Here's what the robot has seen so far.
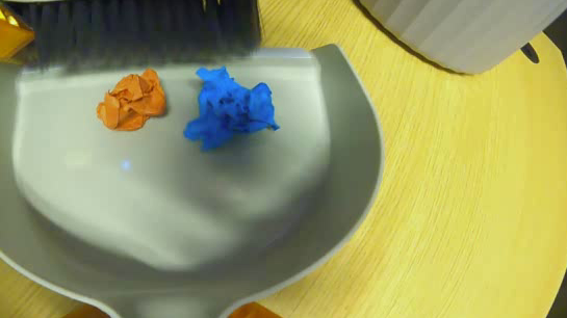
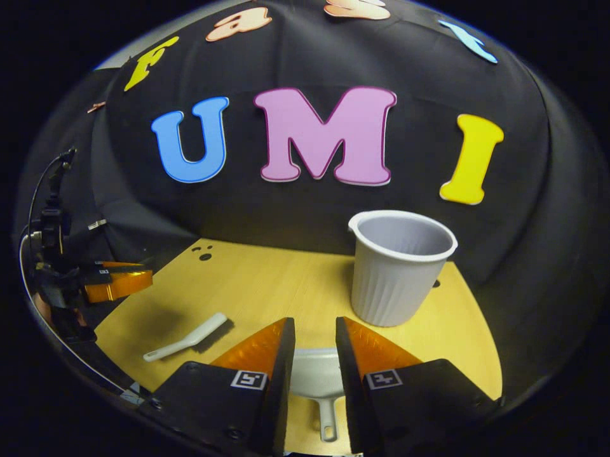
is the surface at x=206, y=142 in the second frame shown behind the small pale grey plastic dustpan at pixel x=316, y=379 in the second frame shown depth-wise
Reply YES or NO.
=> YES
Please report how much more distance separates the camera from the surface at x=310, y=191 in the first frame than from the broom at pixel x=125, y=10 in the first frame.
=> 4.4 centimeters
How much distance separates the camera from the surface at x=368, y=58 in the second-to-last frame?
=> 26.8 centimeters
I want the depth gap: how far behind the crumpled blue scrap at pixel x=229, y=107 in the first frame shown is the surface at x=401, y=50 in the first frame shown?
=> 10.5 centimeters
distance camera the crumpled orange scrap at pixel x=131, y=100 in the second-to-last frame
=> 16.6 centimeters
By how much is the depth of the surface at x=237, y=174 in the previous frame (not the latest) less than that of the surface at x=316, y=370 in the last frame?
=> 10.9 centimeters
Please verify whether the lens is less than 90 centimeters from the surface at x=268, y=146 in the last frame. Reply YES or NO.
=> YES
